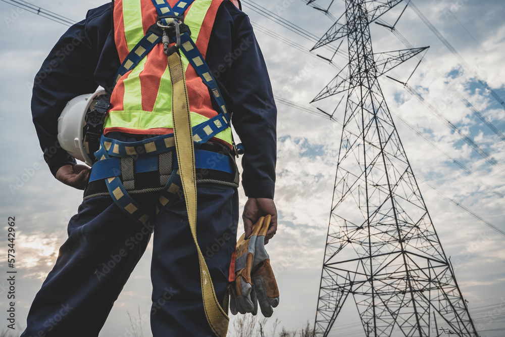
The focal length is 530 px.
Find the distance between the leather work glove at 264,274 and the camera.

about 4.5 feet

Work out how far the white hard hat is from the camera's viewpoint.

about 4.7 feet

In this picture, how far from the camera is pixel 114,239?

about 4.2 feet

